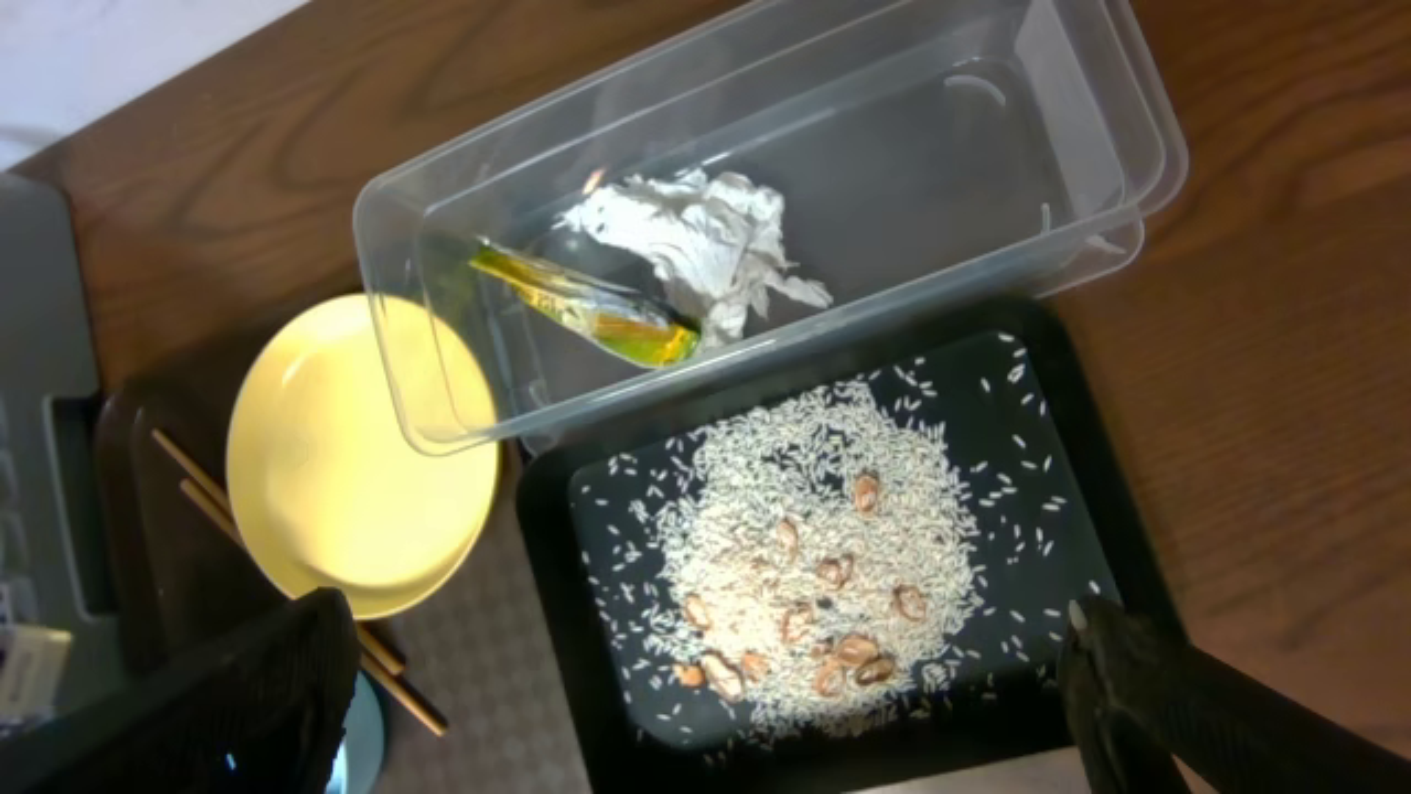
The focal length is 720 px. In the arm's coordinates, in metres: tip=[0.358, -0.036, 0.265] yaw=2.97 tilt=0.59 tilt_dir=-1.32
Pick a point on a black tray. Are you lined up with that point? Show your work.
Black tray: pixel (957, 349)
Going straight down, the gripper lands at: (843, 519)
Offset right in the image ≈ 0.057 m
Offset up in the image ≈ 0.083 m
Image right, in the arm's axes = (cos(yaw), sin(yaw)) = (cos(2.97), sin(2.97)) = (-0.985, 0.171)
Image up, in the arm's axes = (-sin(yaw), cos(yaw)) = (-0.171, -0.985)
Move = offset right × image right + offset up × image up = 0.057 × (-0.985, 0.171) + 0.083 × (-0.171, -0.985) = (-0.070, -0.072) m
New position = tip + move = (0.358, -0.036) + (-0.070, -0.072) = (0.288, -0.108) m
Length of the move = √((-0.070)² + (-0.072)²) = 0.100 m
Lined up (within 0.02 m)? 0.100 ≥ 0.02, so no
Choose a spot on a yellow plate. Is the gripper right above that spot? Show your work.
Yellow plate: pixel (360, 510)
Going straight down, the gripper lands at: (843, 519)
Offset right in the image ≈ -0.284 m
Offset up in the image ≈ -0.002 m
Image right, in the arm's axes = (cos(yaw), sin(yaw)) = (cos(2.97), sin(2.97)) = (-0.985, 0.171)
Image up, in the arm's axes = (-sin(yaw), cos(yaw)) = (-0.171, -0.985)
Move = offset right × image right + offset up × image up = -0.284 × (-0.985, 0.171) + (-0.002) × (-0.171, -0.985) = (0.280, -0.047) m
New position = tip + move = (0.358, -0.036) + (0.280, -0.047) = (0.638, -0.083) m
Length of the move = √(0.280² + (-0.047)²) = 0.284 m
Lined up (within 0.02 m)? 0.284 ≥ 0.02, so no
